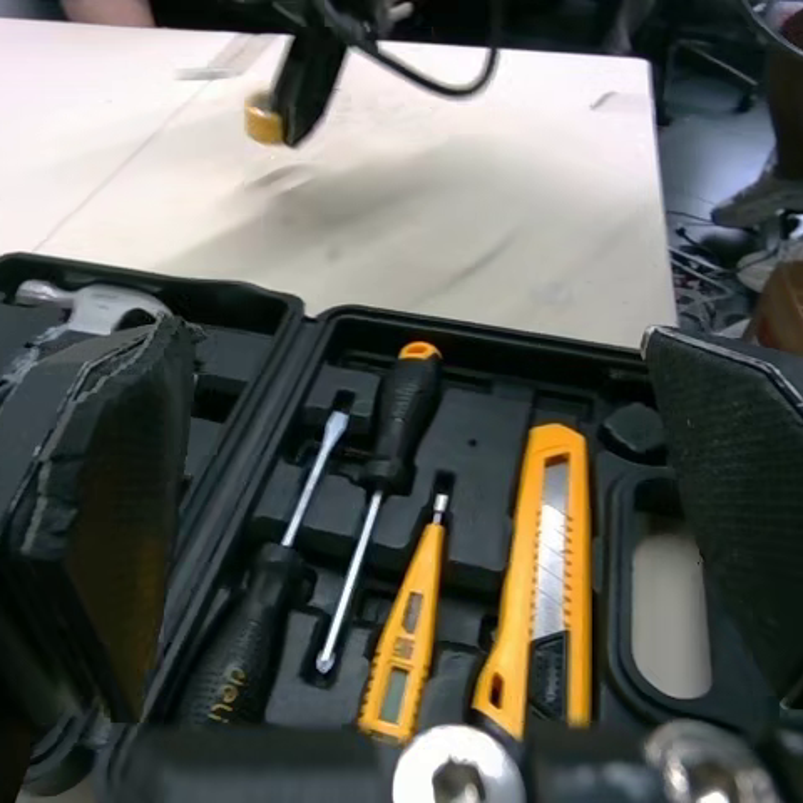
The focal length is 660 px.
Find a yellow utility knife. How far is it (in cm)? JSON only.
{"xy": [398, 668], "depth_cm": 21.6}
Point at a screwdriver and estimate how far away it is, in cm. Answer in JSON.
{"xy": [409, 388], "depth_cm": 29.0}
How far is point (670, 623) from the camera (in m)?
0.238
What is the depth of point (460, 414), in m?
0.287
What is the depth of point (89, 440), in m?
0.061
